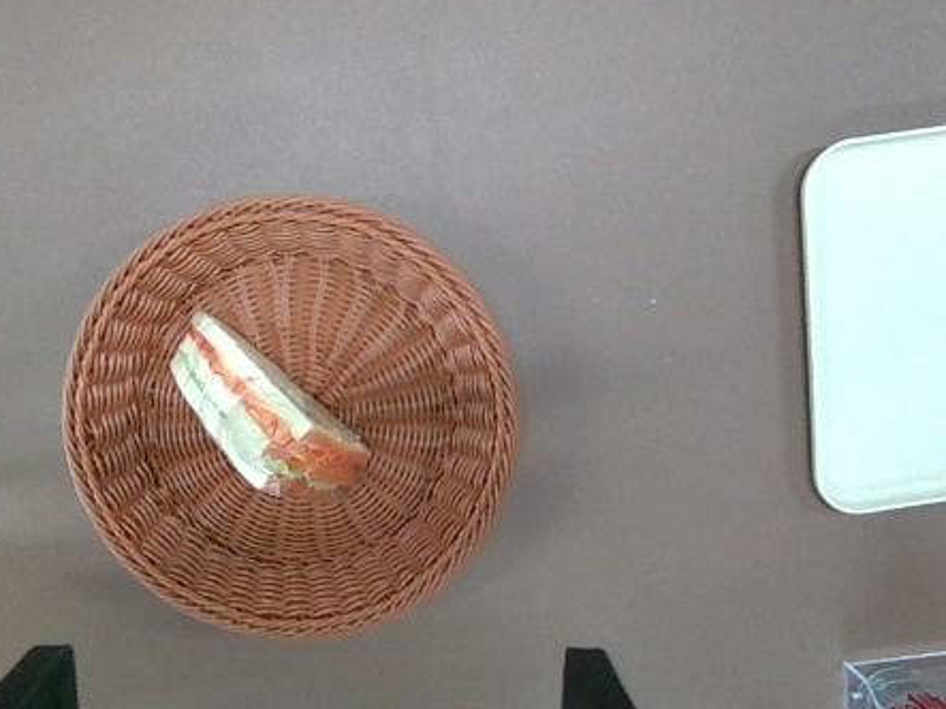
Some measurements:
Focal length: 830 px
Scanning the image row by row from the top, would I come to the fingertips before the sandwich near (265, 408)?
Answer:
No.
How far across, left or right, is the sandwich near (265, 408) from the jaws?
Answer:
Left 5.7 centimeters.
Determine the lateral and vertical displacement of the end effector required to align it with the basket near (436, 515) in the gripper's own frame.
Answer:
Right 4.8 centimeters and down 9.9 centimeters.
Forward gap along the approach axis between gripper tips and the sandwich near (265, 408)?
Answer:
31.9 centimeters.
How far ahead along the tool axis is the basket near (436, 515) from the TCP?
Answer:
40.2 centimeters.
